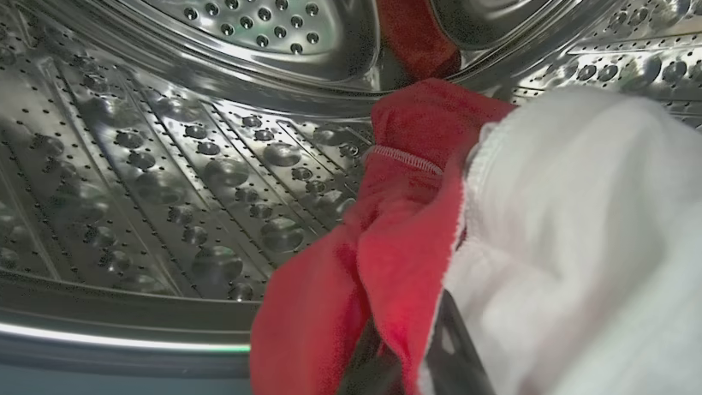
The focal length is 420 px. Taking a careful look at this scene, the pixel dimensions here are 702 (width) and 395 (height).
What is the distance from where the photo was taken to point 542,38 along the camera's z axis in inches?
13.62

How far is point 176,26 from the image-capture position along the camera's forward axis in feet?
1.201

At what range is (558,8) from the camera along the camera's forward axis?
1.086 ft

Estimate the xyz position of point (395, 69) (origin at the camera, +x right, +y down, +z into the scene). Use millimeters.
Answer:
(41, -113, 388)

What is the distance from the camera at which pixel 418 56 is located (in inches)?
14.79

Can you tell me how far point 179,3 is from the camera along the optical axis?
0.358 m

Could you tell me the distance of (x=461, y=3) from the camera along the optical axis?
34.2 centimetres

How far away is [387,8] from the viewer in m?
0.351

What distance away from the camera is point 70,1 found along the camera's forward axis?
34.2 cm

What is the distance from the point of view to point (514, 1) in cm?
33.6
